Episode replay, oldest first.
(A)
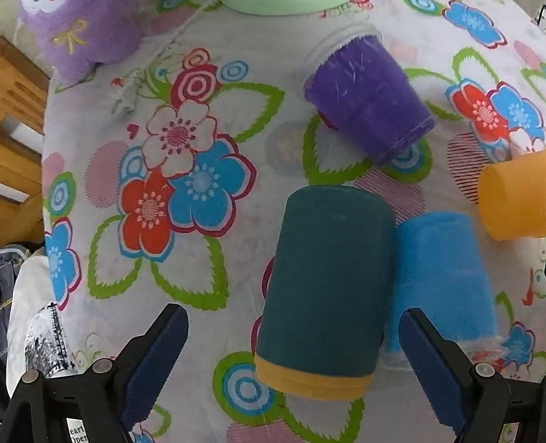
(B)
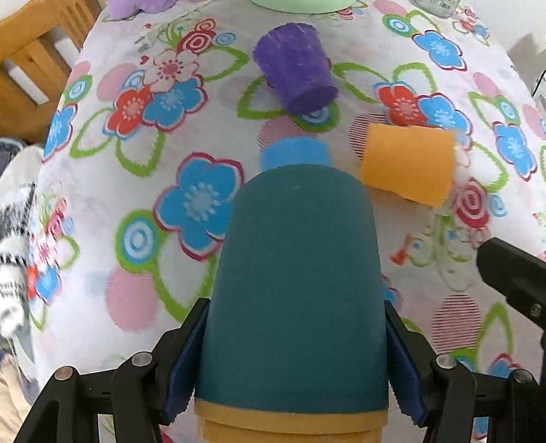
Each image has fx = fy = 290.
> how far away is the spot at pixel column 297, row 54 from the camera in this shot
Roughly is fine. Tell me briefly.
Maybe 9 inches.
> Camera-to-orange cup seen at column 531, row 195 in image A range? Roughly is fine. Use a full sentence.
The camera is 5 inches from the orange cup seen at column 531, row 195 in image A.
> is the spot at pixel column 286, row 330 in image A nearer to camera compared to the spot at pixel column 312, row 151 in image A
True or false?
True
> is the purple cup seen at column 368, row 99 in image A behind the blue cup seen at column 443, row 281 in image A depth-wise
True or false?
True
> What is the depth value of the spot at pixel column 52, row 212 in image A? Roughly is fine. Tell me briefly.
I'd estimate 9 inches.
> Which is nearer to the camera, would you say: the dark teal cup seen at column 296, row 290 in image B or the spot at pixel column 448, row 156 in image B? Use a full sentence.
It looks like the dark teal cup seen at column 296, row 290 in image B is nearer.
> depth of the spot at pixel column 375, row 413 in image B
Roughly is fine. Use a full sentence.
The camera is 3 inches from the spot at pixel column 375, row 413 in image B.
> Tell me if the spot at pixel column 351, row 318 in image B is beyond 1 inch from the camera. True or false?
True
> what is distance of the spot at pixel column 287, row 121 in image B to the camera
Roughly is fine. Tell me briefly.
Approximately 11 inches.
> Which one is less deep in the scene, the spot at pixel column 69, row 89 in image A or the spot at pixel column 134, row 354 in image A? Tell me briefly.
The spot at pixel column 134, row 354 in image A.
